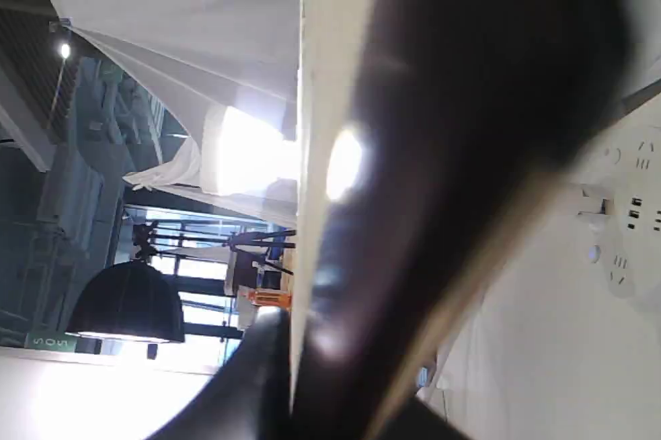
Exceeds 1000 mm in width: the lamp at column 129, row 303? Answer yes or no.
no
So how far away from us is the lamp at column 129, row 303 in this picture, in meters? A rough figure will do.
4.23
